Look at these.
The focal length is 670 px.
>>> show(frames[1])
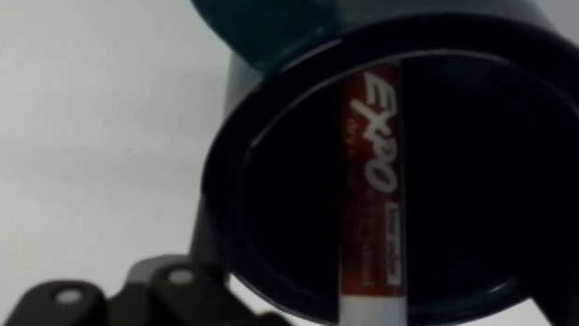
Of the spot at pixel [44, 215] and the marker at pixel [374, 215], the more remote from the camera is the spot at pixel [44, 215].
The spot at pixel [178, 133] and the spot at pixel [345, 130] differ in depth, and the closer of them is the spot at pixel [345, 130].
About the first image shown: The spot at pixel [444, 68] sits 0.209 m from the camera.
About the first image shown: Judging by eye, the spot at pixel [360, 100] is 0.179 m from the camera.
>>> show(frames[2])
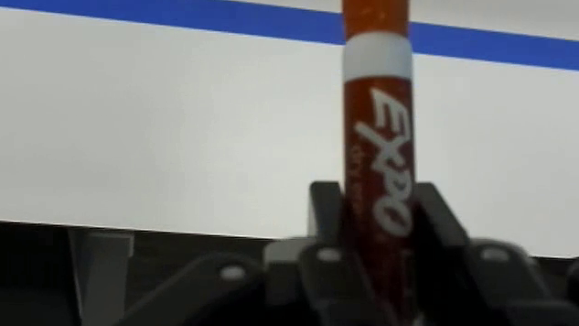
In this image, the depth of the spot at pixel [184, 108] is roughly 0.427 m.
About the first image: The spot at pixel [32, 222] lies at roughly 0.293 m from the camera.
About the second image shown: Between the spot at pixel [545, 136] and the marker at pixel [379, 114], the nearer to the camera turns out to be the marker at pixel [379, 114].
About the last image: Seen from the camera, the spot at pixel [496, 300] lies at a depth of 0.114 m.
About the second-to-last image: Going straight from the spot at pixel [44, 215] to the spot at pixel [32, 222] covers 0.008 m.
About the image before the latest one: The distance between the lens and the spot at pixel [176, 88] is 0.249 m.
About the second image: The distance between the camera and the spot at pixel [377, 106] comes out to 0.154 m.
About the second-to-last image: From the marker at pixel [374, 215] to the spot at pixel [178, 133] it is 0.114 m.
